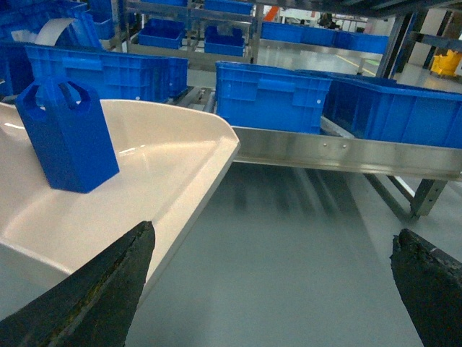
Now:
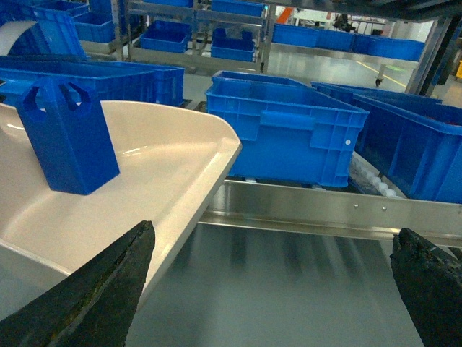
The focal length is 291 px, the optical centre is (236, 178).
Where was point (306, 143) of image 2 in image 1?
[289, 102]
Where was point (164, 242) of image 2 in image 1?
moved
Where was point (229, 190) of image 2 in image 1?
hidden
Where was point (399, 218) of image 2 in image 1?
[355, 154]
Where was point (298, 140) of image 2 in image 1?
[284, 100]
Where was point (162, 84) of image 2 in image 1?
[175, 70]
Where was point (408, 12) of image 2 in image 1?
[372, 11]
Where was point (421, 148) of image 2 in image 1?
[370, 105]
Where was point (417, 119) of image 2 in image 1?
[367, 85]
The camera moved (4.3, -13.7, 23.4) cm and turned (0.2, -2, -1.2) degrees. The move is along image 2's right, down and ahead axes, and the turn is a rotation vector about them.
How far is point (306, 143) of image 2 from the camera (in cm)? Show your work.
Match in image 1: (289, 102)
Lens distortion: small
Corrected for the turn = (289, 102) rotated by (-0.2, 2, 1.2) degrees = (301, 104)
Shift in y = 104 − 143 = -39 px
Pixels from centre = 104 − 178 = -74 px
Depth = (focal length × move down − pixels from centre × move ahead) ÷ shift = (291 × (-13.7) − (-74) × 23.4) ÷ (-39) = (-3986.7 − (-1731.6)) ÷ (-39) = -2255.1 ÷ (-39) = 57.8 cm
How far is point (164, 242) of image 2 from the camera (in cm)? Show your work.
Match in image 1: it moved, so can't triangulate
Depth by eye ≈ 19.8 cm
